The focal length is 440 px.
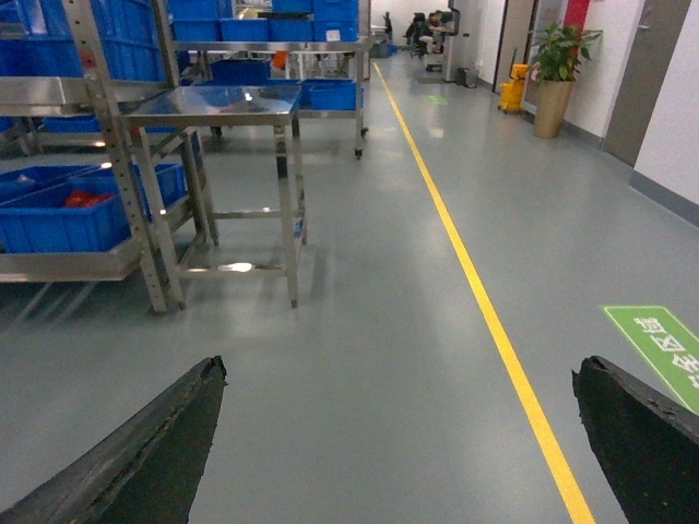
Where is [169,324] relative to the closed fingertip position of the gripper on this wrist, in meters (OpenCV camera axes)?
(-0.750, 0.188, 1.630)

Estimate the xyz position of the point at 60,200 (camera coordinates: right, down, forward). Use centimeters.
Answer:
(-119.8, -28.8, 176.3)

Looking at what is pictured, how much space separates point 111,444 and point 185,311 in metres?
1.864

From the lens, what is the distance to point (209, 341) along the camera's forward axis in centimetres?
164.4

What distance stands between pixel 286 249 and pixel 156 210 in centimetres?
48.6

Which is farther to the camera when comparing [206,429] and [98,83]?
[98,83]

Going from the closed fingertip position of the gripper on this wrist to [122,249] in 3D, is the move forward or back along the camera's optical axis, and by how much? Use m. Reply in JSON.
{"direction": "forward", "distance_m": 1.423}

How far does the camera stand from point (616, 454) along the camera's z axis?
0.287ft

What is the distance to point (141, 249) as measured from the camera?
1.608m

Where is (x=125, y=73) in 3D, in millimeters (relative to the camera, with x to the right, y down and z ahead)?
(-881, -752, 1654)

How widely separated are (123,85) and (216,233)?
2.845ft

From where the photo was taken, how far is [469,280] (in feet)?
6.632

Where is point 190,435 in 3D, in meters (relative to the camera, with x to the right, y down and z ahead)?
(-0.031, 0.031, 0.082)

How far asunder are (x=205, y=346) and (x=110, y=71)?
1085 millimetres

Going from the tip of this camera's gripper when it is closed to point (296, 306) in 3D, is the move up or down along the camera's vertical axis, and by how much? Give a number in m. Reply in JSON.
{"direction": "down", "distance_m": 0.123}

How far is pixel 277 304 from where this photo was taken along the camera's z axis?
185.3 cm

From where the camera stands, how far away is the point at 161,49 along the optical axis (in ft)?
6.017

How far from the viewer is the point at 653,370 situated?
1.511 meters

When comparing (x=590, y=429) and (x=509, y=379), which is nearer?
(x=590, y=429)

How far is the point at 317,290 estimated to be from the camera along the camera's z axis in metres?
1.938

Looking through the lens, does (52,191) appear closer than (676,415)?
No

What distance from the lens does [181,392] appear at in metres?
0.083

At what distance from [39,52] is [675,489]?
212.9cm

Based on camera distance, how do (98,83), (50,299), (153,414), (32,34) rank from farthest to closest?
(50,299) > (32,34) > (98,83) > (153,414)

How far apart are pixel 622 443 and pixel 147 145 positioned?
165.6 cm

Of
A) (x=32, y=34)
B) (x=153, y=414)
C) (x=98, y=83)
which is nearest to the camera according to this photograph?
(x=153, y=414)

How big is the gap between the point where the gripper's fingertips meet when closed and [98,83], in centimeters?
155.3
